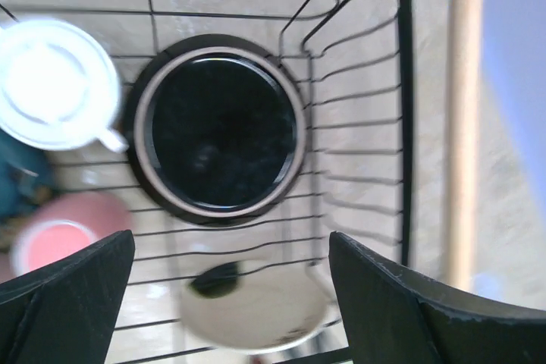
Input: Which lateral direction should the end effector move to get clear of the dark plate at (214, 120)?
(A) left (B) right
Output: B
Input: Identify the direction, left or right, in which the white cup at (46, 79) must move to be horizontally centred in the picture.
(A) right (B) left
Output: A
